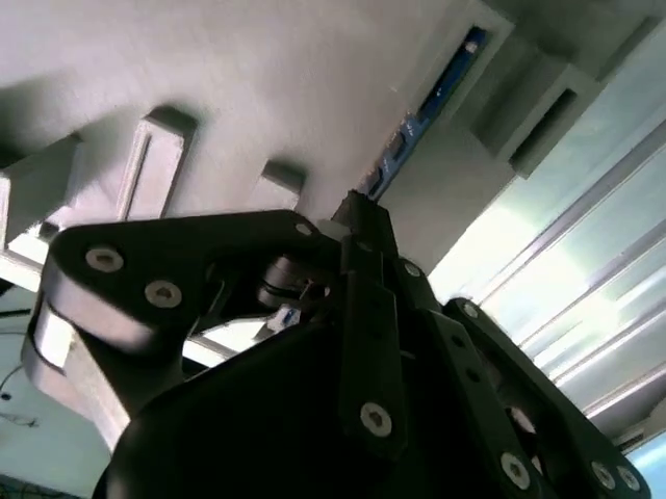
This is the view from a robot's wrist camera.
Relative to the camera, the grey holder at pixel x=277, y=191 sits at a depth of 16.2 centimeters.
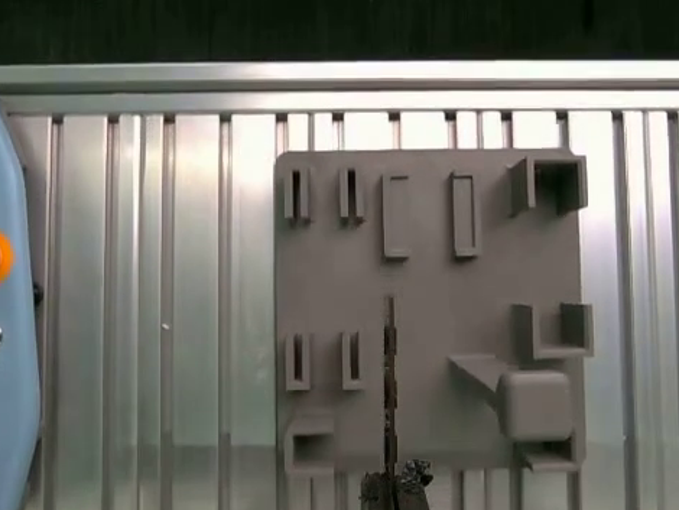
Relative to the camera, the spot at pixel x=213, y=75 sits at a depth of 40.3 centimeters.
